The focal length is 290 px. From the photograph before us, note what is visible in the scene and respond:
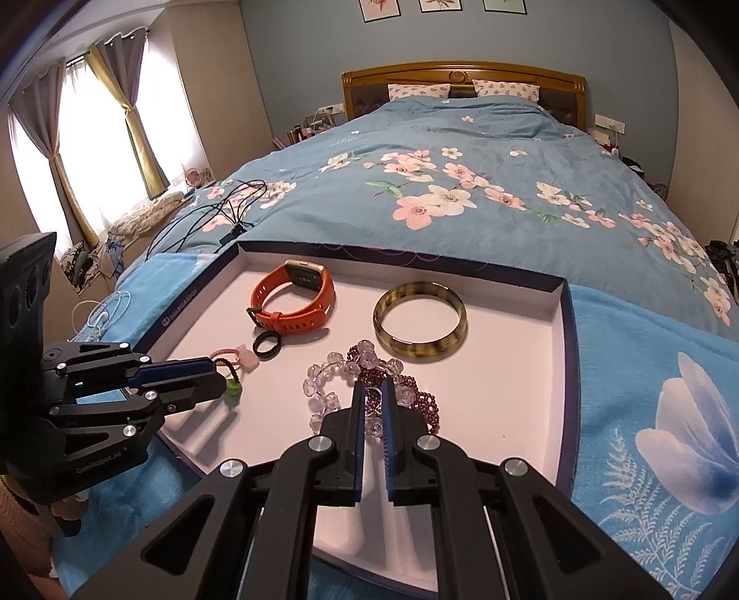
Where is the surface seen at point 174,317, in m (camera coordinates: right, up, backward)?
(-0.178, 0.002, -0.213)

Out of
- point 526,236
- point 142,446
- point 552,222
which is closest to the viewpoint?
point 142,446

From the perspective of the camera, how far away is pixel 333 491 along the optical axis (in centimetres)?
6.5

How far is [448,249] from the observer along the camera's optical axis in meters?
0.363

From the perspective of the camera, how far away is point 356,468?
7.4 cm

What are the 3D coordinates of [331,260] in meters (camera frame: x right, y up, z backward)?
(-0.033, 0.049, -0.230)

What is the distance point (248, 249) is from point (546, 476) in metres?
0.306

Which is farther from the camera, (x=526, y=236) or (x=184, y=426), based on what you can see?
(x=526, y=236)

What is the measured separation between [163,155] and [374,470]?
109.11 inches

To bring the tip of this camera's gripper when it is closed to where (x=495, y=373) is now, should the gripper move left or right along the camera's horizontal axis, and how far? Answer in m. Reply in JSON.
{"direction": "right", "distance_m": 0.072}

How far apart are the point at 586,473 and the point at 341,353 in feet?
0.546

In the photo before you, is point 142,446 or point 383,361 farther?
point 383,361

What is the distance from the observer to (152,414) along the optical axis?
0.104 meters

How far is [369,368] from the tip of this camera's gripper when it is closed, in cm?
3.2

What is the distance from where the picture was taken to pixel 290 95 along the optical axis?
1.929 meters

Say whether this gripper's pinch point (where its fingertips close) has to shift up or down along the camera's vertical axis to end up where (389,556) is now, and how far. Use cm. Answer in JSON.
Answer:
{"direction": "down", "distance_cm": 7.1}

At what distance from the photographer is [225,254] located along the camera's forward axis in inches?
10.08

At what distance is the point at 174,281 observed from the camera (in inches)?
11.82

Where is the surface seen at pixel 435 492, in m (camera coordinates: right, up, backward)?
(0.017, -0.046, -0.064)

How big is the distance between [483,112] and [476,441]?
68.31 inches

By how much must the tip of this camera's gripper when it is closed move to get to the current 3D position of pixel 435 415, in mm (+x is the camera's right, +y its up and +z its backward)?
(32, -13, -9)

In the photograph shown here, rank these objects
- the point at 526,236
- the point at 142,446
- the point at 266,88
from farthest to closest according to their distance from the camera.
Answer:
the point at 266,88 → the point at 526,236 → the point at 142,446

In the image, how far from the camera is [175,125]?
1572 millimetres

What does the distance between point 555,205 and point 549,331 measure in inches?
19.09

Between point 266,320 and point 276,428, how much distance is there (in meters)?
0.078

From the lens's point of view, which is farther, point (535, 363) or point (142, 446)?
point (535, 363)

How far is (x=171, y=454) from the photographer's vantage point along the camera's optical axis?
0.143 metres
